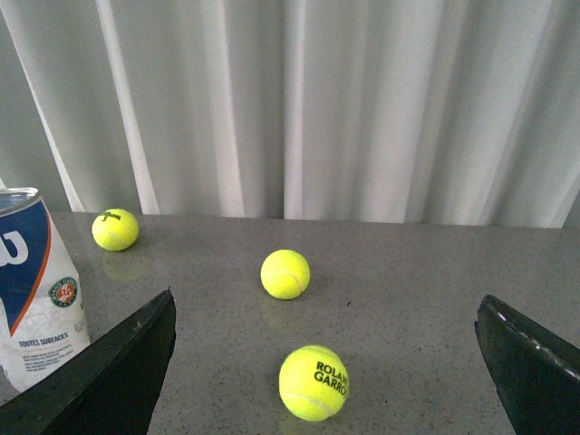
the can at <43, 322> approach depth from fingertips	0.155 m
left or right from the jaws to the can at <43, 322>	left
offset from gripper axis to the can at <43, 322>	0.230 m to the left / 0.168 m down
